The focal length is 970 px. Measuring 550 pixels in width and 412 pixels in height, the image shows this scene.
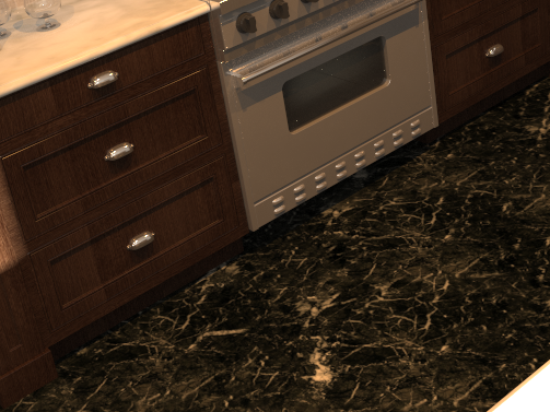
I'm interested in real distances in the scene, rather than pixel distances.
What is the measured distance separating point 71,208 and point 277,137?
2.45 ft

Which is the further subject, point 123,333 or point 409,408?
point 123,333

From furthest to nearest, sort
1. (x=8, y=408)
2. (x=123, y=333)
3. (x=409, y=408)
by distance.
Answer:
(x=123, y=333), (x=8, y=408), (x=409, y=408)

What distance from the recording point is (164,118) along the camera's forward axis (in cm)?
288

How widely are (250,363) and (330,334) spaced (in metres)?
0.25

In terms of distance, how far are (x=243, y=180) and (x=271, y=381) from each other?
68cm

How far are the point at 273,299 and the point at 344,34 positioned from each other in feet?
2.90

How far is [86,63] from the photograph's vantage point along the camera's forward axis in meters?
2.65

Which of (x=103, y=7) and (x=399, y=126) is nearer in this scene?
(x=103, y=7)

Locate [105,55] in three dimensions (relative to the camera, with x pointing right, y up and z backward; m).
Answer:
(-0.48, 0.42, -2.67)

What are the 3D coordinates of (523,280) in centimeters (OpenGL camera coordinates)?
(73, -21, -297)

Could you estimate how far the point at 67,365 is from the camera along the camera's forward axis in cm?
294

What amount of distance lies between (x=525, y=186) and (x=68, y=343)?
1.62m

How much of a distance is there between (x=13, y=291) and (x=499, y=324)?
4.46 ft

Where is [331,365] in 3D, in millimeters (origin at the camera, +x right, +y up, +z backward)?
(154, -434, -2771)

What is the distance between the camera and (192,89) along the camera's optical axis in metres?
2.90

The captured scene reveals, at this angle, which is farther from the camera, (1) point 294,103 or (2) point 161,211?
(1) point 294,103

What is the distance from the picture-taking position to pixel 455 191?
3446 mm

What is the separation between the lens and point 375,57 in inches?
132

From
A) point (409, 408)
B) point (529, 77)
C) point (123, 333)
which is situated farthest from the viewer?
point (529, 77)

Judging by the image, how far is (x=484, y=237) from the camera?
3.18 metres

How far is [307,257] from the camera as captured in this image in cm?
324

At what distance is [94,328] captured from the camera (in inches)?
119
